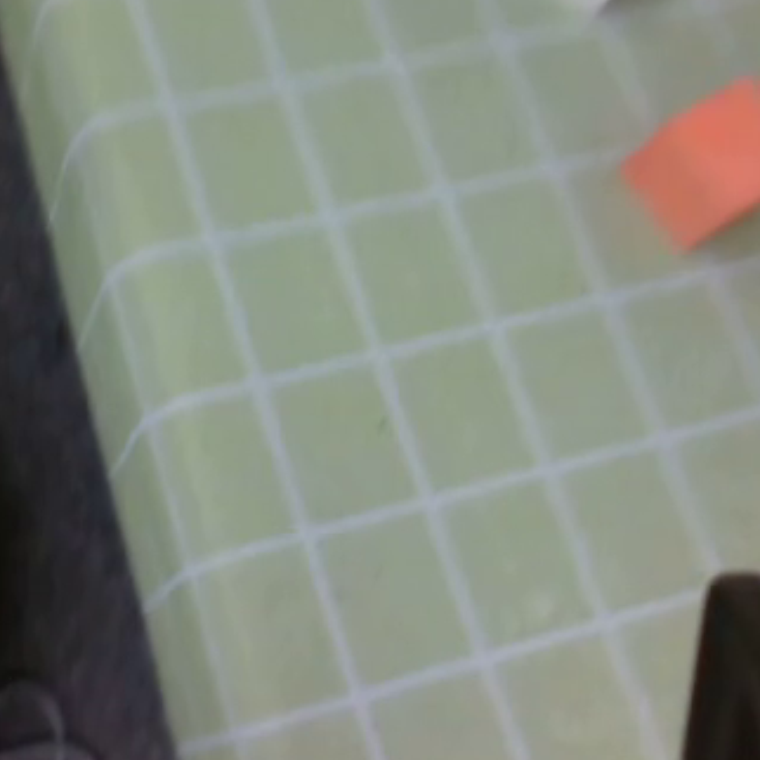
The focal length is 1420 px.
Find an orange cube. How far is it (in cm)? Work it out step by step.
Location: (723, 156)
Edge pixels: (682, 114), (749, 211)
Apparent span = √((749 − 682)² + (211 − 114)²) = 118 px
Actual span ≈ 3.7 cm
Distance from the camera = focal length × actual span ÷ apparent span = 1420 × 3.7 ÷ 118 = 44.5 cm
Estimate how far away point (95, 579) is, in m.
1.064
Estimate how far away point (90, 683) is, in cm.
104.1
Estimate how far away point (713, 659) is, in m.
0.110
